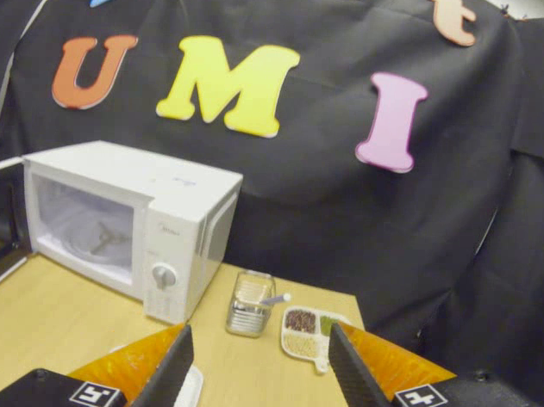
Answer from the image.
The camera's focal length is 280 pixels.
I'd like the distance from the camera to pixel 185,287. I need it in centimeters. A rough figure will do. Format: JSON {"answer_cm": 40}
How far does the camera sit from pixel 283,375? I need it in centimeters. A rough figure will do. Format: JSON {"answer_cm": 41}
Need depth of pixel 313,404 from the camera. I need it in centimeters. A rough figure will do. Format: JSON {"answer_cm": 35}
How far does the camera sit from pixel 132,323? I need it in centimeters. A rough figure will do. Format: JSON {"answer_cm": 41}
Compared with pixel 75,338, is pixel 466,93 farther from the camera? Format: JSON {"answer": true}
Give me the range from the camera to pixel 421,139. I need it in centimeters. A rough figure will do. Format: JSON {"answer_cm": 70}
